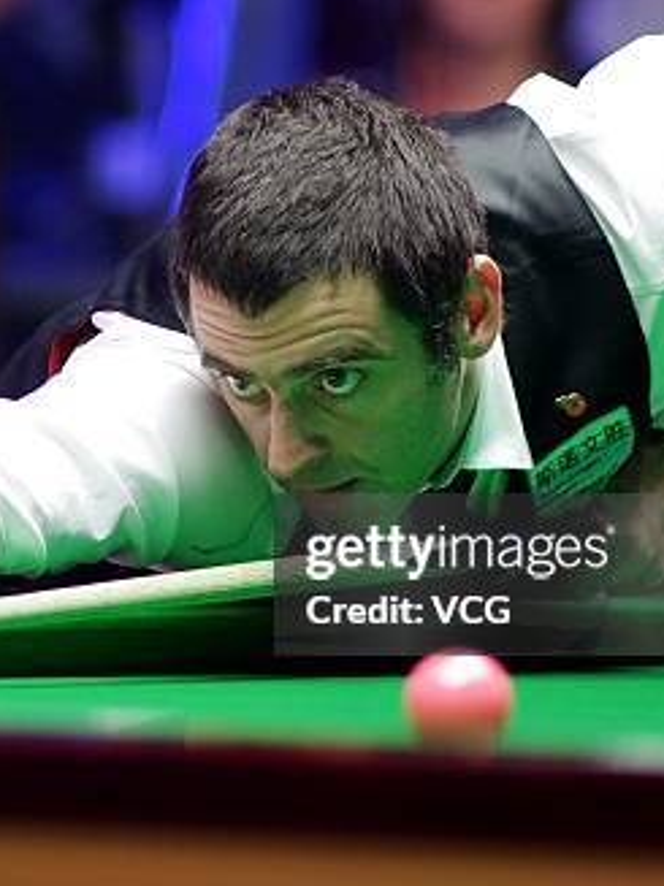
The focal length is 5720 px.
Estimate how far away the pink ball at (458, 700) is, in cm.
395.9
